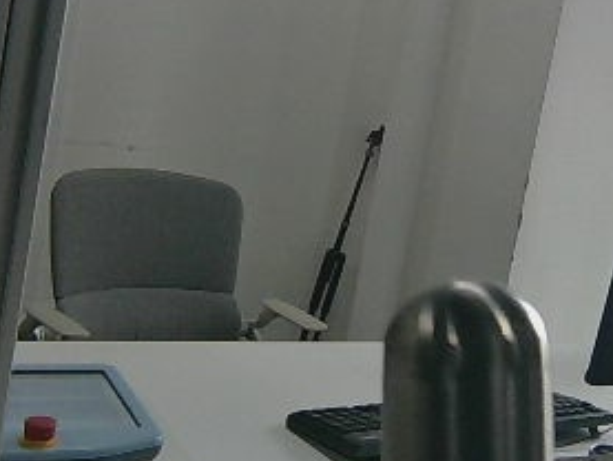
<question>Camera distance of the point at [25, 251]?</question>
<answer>62.3 centimetres</answer>
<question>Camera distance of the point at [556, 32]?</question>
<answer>240.7 centimetres</answer>
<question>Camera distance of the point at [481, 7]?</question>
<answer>260.7 centimetres</answer>
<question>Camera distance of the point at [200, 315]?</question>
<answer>230.1 centimetres</answer>
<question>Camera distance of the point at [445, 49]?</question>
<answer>269.9 centimetres</answer>
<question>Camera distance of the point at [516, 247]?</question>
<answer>251.2 centimetres</answer>
